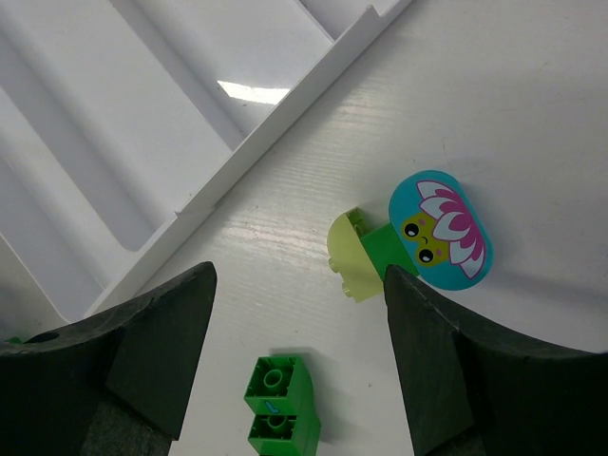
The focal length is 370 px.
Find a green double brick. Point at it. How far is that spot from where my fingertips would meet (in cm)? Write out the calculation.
Where the fingertips would meet: at (298, 272), depth ~ 14.9 cm
Green double brick: at (286, 429), depth ~ 23.6 cm
Forward = object depth - fingertip depth = 23.6 - 14.9 = 8.7 cm
Right of the fingertips ~ -1.1 cm
Down from the fingertips ~ 11.2 cm
Straight-line distance = sqrt(forward**2 + right**2 + down**2) = sqrt(8.7**2 + (-1.1)**2 + 11.2**2) = 14.2 cm
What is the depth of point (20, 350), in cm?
6.4
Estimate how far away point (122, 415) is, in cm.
7.9
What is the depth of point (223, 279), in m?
0.270
